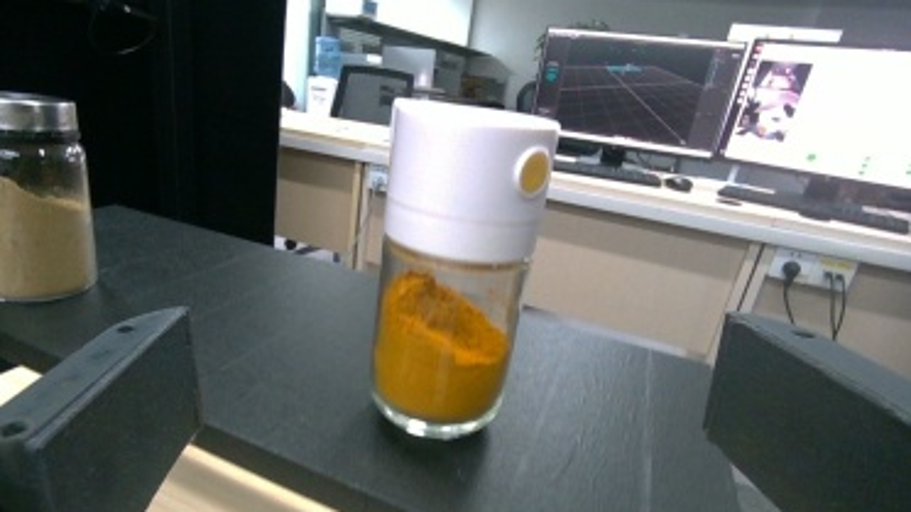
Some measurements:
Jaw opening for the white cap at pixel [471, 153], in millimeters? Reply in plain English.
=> The real-world width of the white cap at pixel [471, 153] is close to 60 millimeters.
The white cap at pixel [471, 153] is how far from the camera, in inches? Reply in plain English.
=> The depth of the white cap at pixel [471, 153] is 7.7 inches.
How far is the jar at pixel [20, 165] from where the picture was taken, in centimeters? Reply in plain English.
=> The distance between the lens and the jar at pixel [20, 165] is 28.1 centimeters.
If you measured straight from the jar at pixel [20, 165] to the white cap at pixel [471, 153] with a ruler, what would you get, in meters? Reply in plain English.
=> Straight-line distance, the jar at pixel [20, 165] to the white cap at pixel [471, 153]: 0.244 meters.
